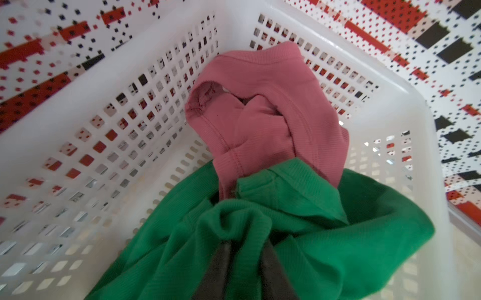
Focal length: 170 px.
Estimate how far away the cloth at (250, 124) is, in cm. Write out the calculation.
True size ≈ 14.0 cm
Edges: (198, 133), (334, 110)
Size in pixels = sqrt((334 - 198)^2 + (133 - 110)^2) = 138 px
Distance from the camera = focal length * true size / size in pixels = 170 * 14.0 / 138 = 17.2 cm
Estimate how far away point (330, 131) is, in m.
0.162
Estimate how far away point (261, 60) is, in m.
0.190
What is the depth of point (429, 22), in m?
0.195
